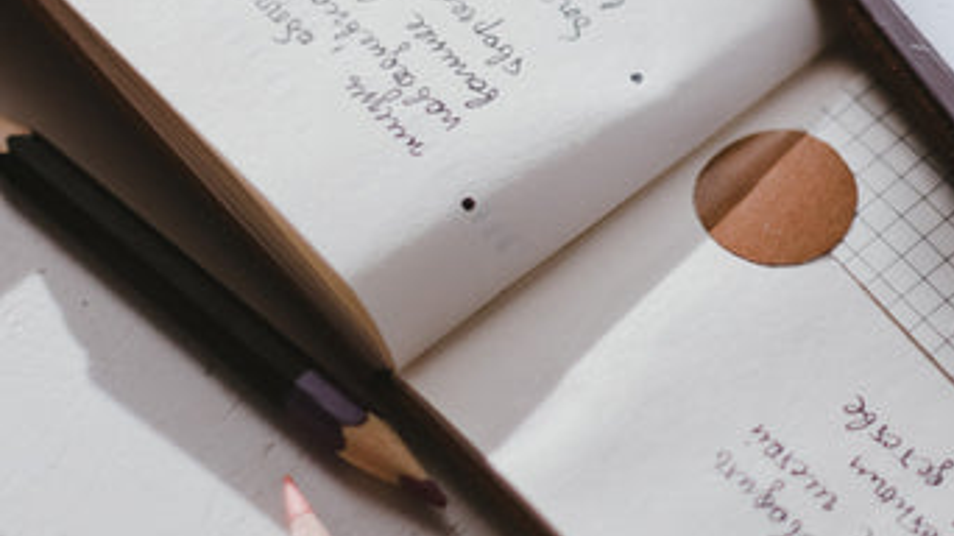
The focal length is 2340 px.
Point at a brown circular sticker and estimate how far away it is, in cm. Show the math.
Location: (776, 196)
Opposite edges: (695, 196), (854, 196)
Span in the image = 854 - 695 = 159 px
Real span ≈ 1.9 cm
Distance = focal length · real span / span in the image = 2340 · 1.9 / 159 = 28.0 cm
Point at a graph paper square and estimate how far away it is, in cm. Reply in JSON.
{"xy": [924, 249], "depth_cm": 28.3}
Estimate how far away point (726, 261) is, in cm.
28.0
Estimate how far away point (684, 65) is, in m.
0.284
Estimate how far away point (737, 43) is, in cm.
28.7
